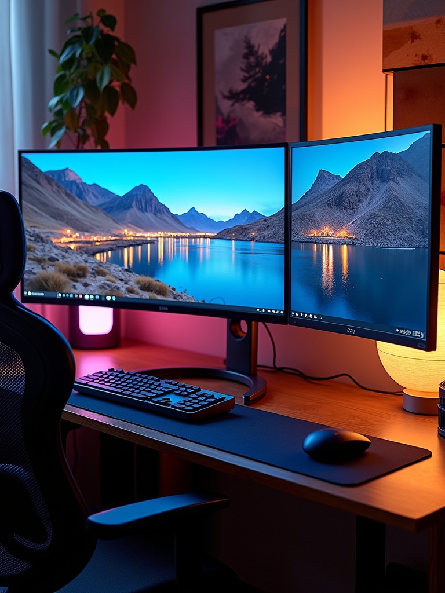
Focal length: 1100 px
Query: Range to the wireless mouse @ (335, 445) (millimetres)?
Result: Approx. 1950 mm
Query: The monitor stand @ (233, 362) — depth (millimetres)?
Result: Approx. 2539 mm
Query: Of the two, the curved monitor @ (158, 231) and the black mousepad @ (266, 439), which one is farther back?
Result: The curved monitor
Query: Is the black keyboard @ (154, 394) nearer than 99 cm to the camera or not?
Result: No
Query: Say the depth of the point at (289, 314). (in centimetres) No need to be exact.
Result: Approx. 238 cm
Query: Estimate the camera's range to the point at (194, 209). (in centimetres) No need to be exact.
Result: Approx. 250 cm
